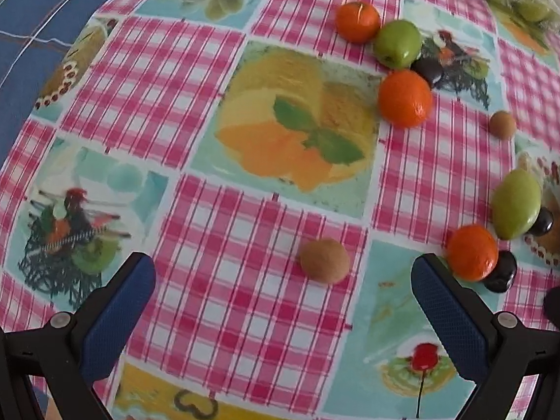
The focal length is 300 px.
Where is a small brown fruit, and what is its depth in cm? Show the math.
Position in the image: (326, 262)
Opposite edges: (304, 272), (344, 249)
Span in pixels = √((344 − 304)² + (272 − 249)²) = 46 px
Actual span ≈ 2.5 cm
Distance from the camera = focal length × actual span / span in pixels = 300 × 2.5 / 46 = 16.3 cm
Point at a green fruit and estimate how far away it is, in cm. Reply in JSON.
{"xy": [517, 198], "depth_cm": 16.1}
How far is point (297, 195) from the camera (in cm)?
18.7
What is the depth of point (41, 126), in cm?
19.5
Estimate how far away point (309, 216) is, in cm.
18.3
